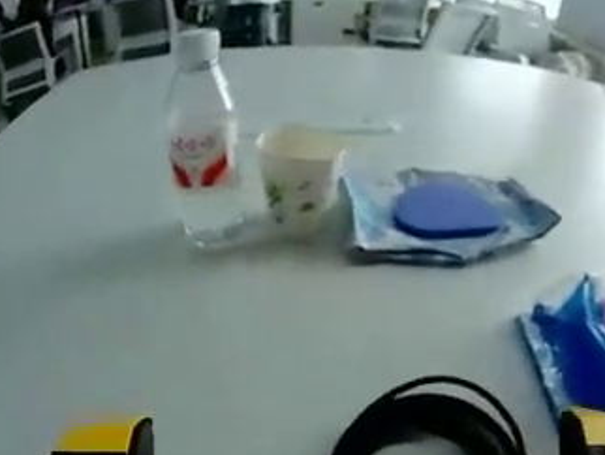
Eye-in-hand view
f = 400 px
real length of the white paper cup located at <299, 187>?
around 9.5 cm

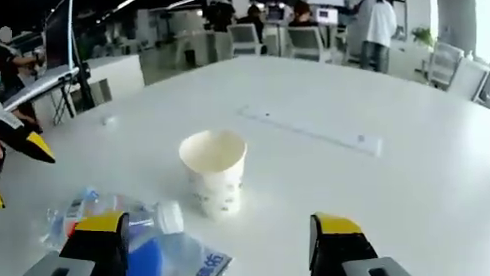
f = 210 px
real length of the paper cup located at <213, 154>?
around 9.8 cm

